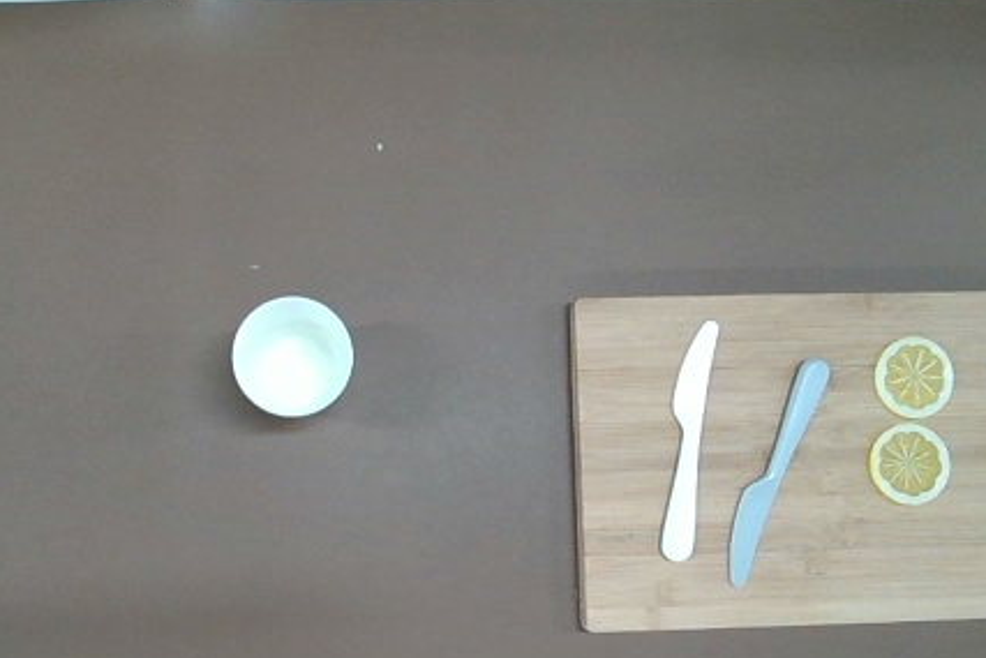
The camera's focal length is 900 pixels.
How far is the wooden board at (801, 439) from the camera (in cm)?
65.0
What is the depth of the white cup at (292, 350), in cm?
57.8
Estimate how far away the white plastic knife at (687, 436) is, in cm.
64.4
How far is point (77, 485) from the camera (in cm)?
63.8
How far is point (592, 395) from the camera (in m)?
0.636
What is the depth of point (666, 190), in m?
0.658
